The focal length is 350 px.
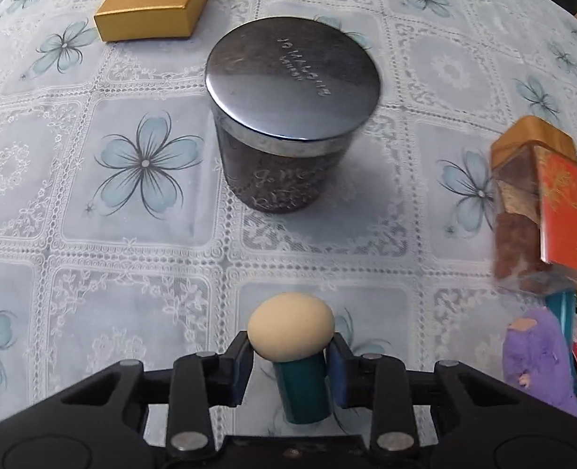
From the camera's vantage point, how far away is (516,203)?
0.21 metres

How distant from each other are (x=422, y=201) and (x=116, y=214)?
0.21m

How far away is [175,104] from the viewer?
242 millimetres

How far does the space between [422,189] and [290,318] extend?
0.16 meters

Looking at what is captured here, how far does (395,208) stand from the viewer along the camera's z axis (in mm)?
237

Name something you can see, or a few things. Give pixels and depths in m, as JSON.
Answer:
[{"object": "flat gold box", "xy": [155, 1], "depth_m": 0.231}, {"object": "makeup sponge", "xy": [292, 328], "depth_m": 0.136}, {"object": "metal lid", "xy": [286, 119], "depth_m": 0.138}]

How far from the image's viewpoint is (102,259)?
20.2 cm

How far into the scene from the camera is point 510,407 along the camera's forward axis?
61 millimetres

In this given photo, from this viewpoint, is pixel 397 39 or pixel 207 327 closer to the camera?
pixel 207 327

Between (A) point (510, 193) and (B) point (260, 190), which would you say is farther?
(A) point (510, 193)

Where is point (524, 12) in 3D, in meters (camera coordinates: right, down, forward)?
(0.368, -0.362, 0.379)

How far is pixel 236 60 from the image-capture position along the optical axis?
144 millimetres

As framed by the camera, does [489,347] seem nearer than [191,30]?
Yes

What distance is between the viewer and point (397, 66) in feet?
0.92

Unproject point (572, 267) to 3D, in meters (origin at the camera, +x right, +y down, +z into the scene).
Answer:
(0.182, 0.018, 0.172)

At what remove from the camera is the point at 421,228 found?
0.23m

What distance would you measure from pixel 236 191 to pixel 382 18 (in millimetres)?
249

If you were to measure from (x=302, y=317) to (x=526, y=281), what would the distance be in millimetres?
176
